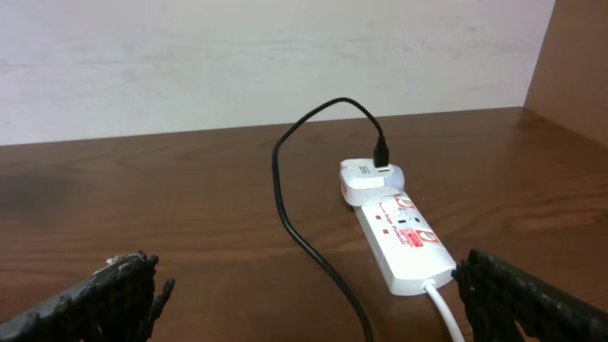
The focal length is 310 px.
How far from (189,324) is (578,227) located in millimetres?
420

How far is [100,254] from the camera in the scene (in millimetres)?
339

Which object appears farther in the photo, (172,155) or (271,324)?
(172,155)

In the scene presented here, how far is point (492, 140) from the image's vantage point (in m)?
0.530

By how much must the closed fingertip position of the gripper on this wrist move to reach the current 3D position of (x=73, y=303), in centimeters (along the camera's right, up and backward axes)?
(-4.9, 0.6, 2.9)

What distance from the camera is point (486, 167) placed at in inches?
17.97

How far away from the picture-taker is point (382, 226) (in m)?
0.321

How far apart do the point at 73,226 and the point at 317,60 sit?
45.5 cm

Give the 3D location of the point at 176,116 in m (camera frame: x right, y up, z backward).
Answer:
(-0.238, 0.101, -0.584)

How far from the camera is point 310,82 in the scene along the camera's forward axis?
1.917ft

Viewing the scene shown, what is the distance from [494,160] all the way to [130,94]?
0.624m

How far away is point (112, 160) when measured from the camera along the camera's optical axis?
0.533 meters

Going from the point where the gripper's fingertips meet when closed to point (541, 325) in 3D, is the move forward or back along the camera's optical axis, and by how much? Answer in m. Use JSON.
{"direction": "back", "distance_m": 0.035}

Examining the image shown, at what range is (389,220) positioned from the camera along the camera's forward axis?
0.326 meters

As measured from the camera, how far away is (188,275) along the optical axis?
0.306 meters

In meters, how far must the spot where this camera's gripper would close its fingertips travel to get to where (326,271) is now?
0.215

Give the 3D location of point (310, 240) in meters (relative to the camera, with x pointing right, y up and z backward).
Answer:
(0.010, -0.078, -0.336)

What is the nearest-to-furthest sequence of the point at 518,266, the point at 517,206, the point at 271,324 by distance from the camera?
1. the point at 271,324
2. the point at 518,266
3. the point at 517,206

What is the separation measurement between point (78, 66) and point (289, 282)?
51.5 centimetres

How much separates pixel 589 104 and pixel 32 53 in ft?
3.076

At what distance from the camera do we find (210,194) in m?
0.425

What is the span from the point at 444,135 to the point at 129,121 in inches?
22.92

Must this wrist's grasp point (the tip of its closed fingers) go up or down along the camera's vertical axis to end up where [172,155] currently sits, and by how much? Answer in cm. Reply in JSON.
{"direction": "up", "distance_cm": 5.9}

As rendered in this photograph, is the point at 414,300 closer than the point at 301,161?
Yes

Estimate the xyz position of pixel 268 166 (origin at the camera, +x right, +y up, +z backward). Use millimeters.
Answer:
(-51, 4, -479)

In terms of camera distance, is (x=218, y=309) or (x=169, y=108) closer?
(x=218, y=309)

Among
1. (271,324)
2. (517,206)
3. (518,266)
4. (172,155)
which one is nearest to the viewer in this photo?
(271,324)
